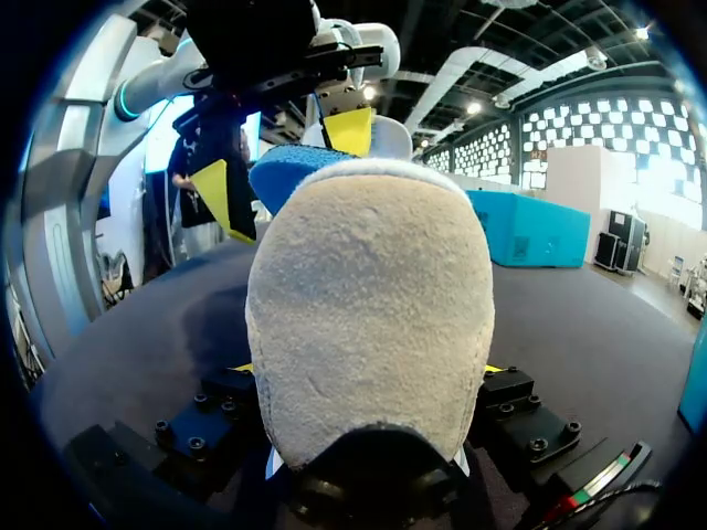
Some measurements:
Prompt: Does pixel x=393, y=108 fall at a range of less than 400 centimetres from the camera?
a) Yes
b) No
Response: b

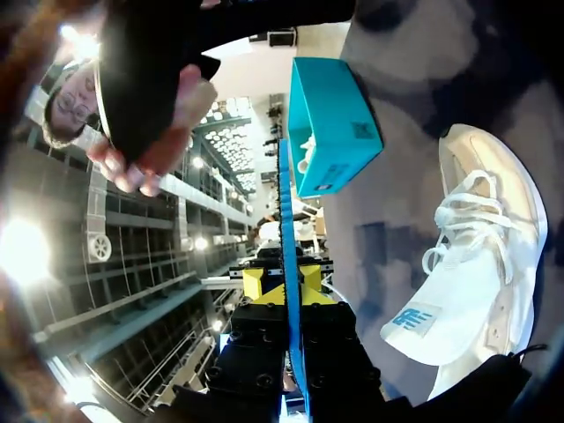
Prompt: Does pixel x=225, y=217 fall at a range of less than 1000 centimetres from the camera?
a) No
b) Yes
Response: b

